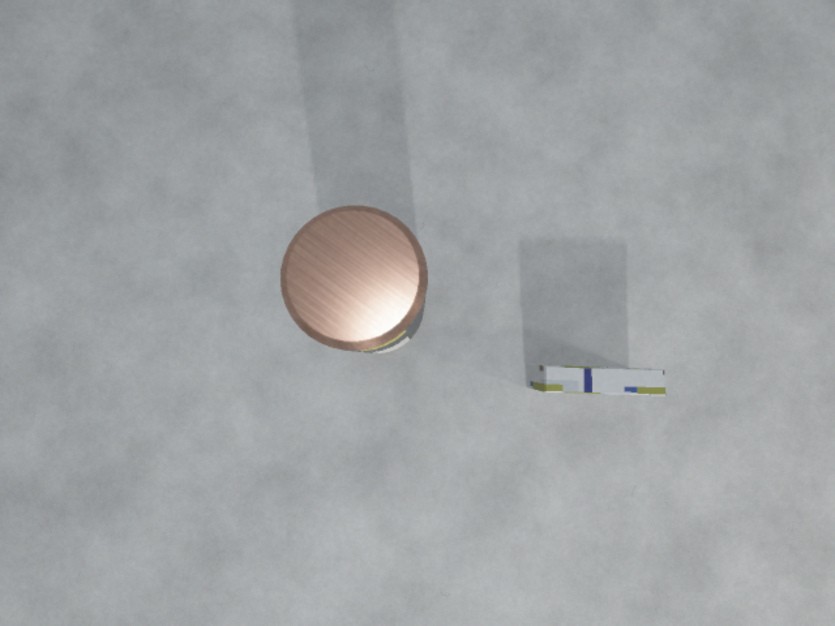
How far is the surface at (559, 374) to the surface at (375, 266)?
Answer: Around 138 mm.
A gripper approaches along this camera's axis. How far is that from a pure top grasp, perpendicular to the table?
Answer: Around 6°.
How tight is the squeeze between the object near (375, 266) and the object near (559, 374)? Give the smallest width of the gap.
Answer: Around 80 mm.
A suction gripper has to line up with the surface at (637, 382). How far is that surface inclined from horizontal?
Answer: Around 0°.
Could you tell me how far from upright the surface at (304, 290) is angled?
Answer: Around 90°.
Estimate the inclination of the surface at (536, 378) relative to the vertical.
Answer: Around 0°.
